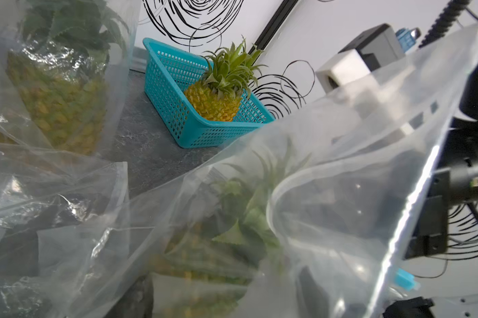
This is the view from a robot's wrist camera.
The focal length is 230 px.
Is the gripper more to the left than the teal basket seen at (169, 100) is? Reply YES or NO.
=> NO
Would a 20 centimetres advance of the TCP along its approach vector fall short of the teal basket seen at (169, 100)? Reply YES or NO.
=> YES
